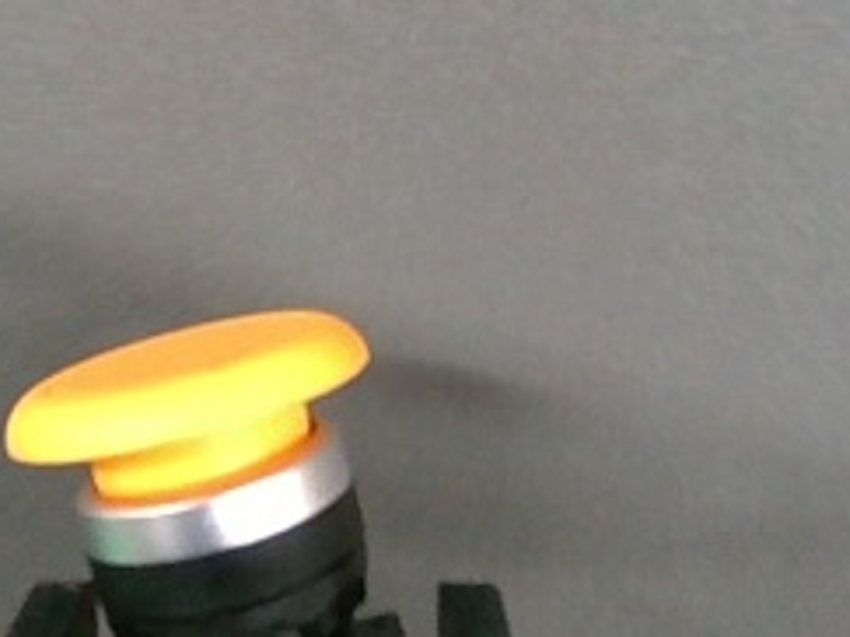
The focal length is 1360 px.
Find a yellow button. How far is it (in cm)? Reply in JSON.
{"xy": [180, 414], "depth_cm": 13.8}
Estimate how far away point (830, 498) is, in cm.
19.3
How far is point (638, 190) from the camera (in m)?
0.19
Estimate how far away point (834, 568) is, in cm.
19.4
